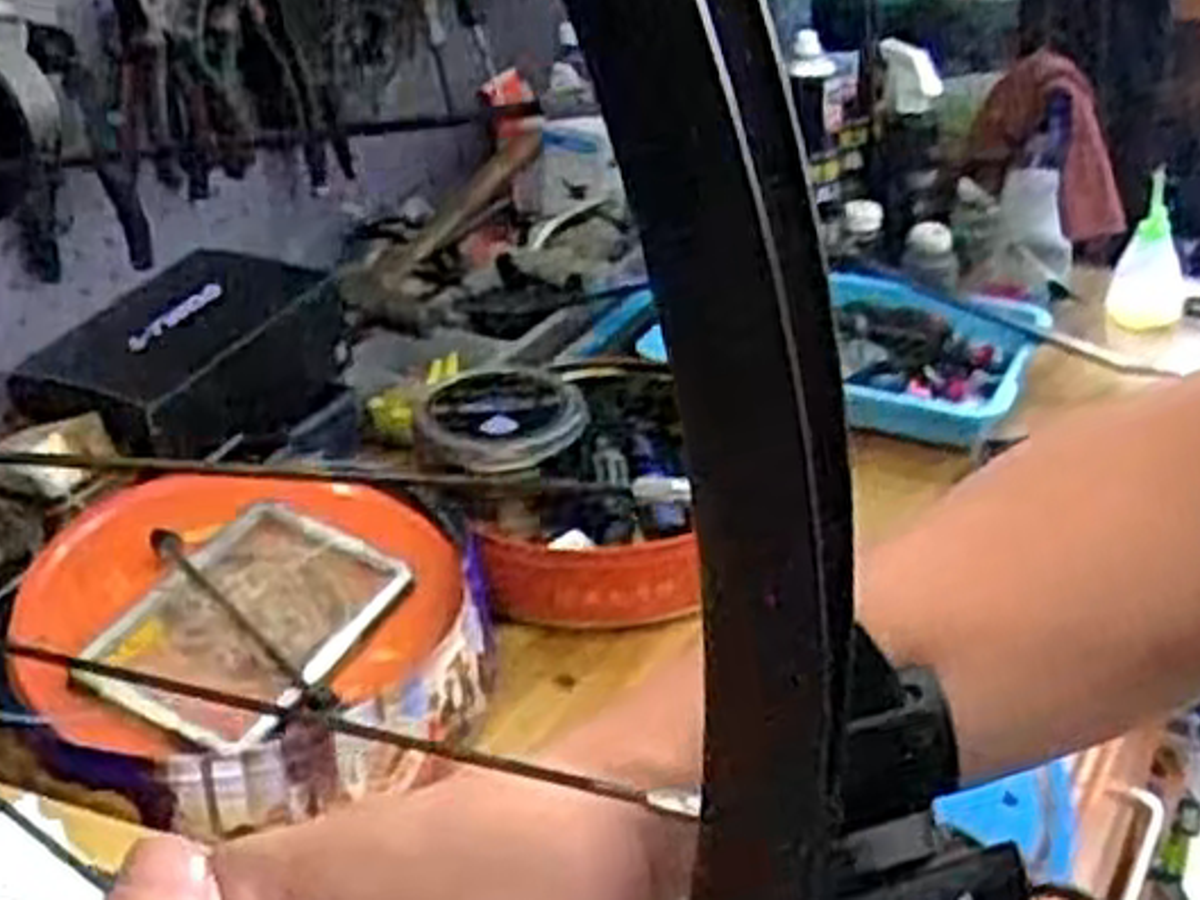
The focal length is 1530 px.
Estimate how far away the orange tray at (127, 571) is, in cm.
95.7
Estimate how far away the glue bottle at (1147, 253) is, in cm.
146.8
